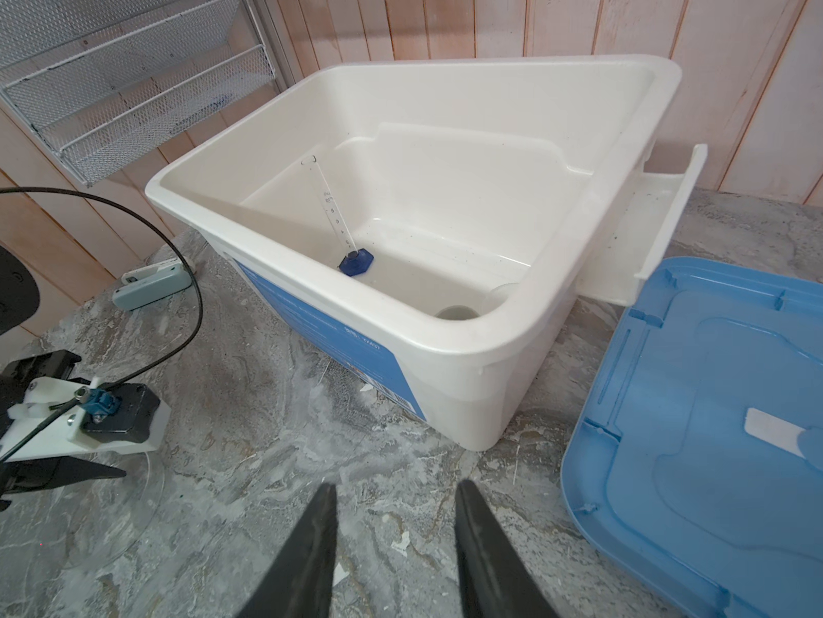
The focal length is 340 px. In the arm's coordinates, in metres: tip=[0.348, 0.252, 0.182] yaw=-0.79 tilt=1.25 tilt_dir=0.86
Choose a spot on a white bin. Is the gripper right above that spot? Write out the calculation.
White bin: pixel (478, 159)
Going straight down, the gripper lands at: (455, 586)
Gap right in the image ≈ 0.072 m
Gap up in the image ≈ 0.287 m
Image right, in the arm's axes = (cos(yaw), sin(yaw)) = (cos(-0.79), sin(-0.79)) = (0.704, -0.710)
Image up, in the arm's axes = (-sin(yaw), cos(yaw)) = (0.710, 0.704)
Move = gap right * image right + gap up * image up = 0.072 * (0.704, -0.710) + 0.287 * (0.710, 0.704) = (0.254, 0.151) m
Goal = tip + move = (0.348, 0.252) + (0.254, 0.151) = (0.602, 0.403) m
Distance to move = sqrt(0.254^2 + 0.151^2) = 0.295 m
Lined up (within 0.02 m)? 0.295 >= 0.02, so no
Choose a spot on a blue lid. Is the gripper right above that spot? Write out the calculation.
Blue lid: pixel (739, 458)
Going straight down, the gripper lands at: (455, 586)
Gap right in the image ≈ 0.185 m
Gap up in the image ≈ 0.052 m
Image right, in the arm's axes = (cos(yaw), sin(yaw)) = (cos(-0.79), sin(-0.79)) = (0.704, -0.710)
Image up, in the arm's axes = (-sin(yaw), cos(yaw)) = (0.710, 0.704)
Move = gap right * image right + gap up * image up = 0.185 * (0.704, -0.710) + 0.052 * (0.710, 0.704) = (0.167, -0.095) m
Goal = tip + move = (0.348, 0.252) + (0.167, -0.095) = (0.515, 0.157) m
Distance to move = sqrt(0.167^2 + (-0.095)^2) = 0.192 m
Lined up (within 0.02 m)? 0.192 >= 0.02, so no
